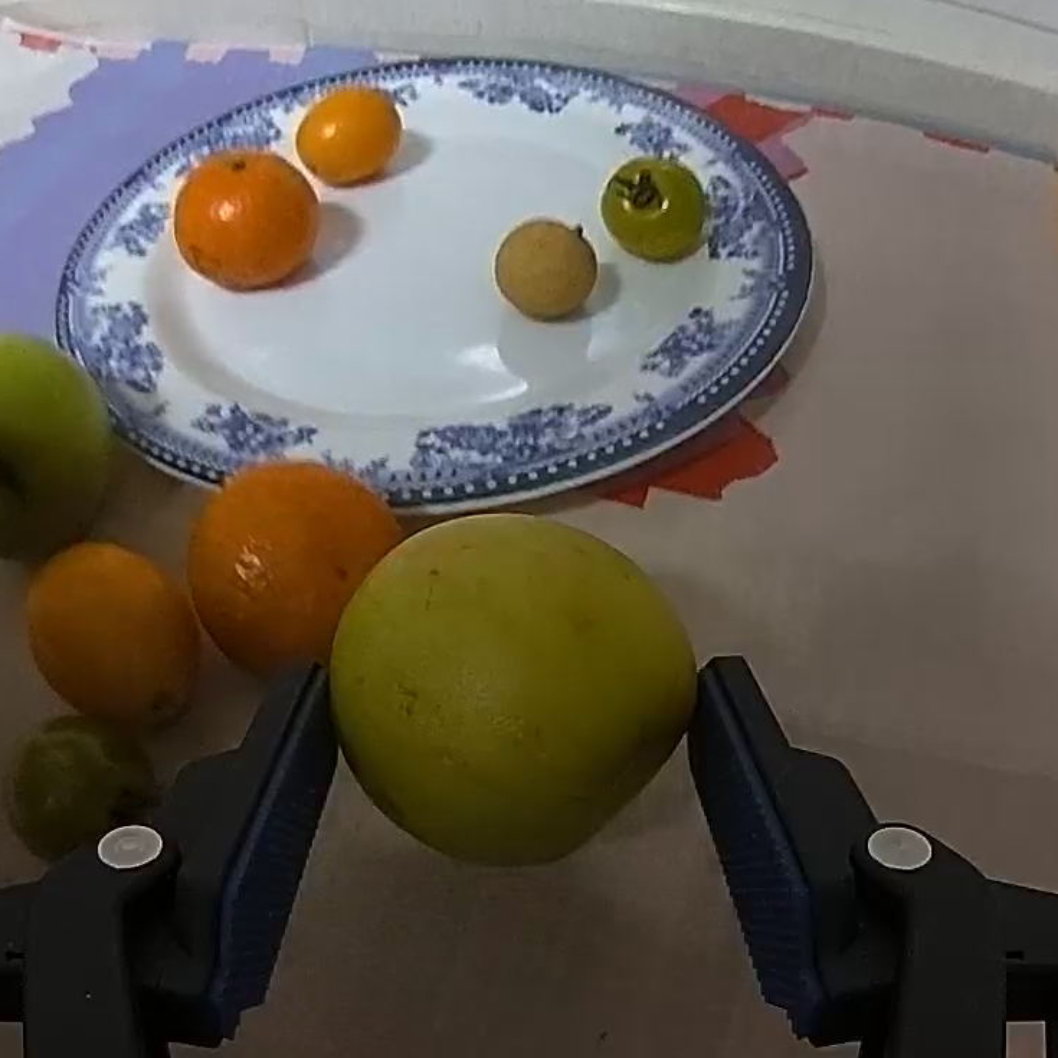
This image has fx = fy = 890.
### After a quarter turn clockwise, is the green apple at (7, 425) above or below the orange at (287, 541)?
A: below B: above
B

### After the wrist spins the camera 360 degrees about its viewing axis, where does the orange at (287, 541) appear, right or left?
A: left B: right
A

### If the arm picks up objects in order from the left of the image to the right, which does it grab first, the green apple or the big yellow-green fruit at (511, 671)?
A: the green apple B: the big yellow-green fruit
A

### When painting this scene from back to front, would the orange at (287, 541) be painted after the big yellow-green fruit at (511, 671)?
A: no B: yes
A

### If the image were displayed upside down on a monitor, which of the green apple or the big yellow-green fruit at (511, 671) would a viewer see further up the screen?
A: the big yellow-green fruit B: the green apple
A

